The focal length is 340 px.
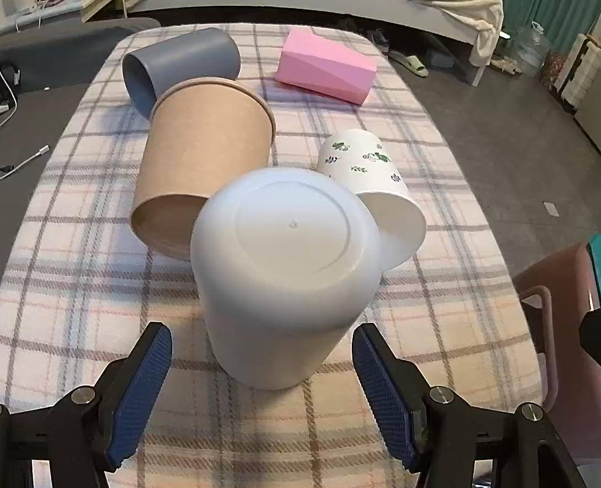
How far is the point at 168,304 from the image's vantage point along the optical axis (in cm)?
19.0

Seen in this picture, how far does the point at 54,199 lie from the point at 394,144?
0.308m

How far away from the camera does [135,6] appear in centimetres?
108.0

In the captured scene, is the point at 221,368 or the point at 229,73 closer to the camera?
the point at 221,368

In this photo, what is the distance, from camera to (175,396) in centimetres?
16.1

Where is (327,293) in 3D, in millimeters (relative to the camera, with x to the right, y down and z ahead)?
(8, 15, 101)

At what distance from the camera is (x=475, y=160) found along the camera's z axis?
118.2cm

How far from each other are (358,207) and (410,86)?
1585 mm

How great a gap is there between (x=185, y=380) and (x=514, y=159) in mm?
1573

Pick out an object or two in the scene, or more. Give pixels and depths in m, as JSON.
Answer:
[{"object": "brown paper cup", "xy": [202, 163], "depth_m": 0.160}, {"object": "white cup", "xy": [285, 284], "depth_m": 0.098}]

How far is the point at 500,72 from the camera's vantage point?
1.921 meters

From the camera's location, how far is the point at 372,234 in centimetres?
11.6

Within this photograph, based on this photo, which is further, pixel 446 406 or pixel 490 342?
pixel 490 342

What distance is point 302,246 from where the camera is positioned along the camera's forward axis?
0.346 feet

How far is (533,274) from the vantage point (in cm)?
44.8

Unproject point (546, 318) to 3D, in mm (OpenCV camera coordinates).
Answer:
(349, 103, 374)

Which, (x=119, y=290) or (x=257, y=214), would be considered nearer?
(x=257, y=214)

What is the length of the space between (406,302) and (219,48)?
27.3cm
